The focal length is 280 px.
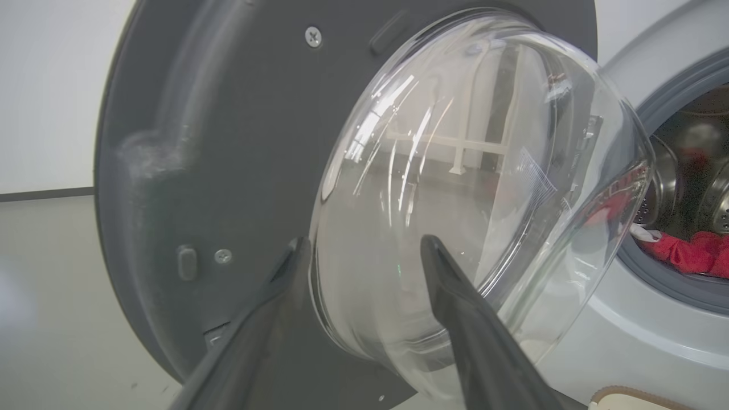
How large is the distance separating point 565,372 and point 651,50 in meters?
0.51

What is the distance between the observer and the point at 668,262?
0.40m

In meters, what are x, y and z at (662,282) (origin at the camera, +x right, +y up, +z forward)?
(0.431, -0.091, 0.384)

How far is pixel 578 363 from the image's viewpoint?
49.1 cm

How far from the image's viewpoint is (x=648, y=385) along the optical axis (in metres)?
0.43

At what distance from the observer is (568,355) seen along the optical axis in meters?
0.50

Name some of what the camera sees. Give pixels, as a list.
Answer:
- washing machine door [398, 147]

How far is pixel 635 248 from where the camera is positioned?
0.40 metres

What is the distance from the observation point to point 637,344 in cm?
41.9

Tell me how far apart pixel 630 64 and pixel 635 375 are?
48.2 centimetres

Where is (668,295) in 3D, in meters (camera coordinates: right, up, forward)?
(0.440, -0.109, 0.381)

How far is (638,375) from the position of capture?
436mm

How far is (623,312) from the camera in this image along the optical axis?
42.1 cm

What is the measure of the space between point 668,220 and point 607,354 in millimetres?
241

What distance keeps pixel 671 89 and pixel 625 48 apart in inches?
2.86
